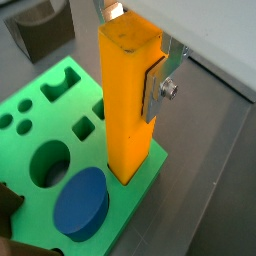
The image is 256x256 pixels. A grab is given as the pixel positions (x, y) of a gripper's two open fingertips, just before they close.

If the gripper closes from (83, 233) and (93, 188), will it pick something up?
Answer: No

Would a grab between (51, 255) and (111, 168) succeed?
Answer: Yes

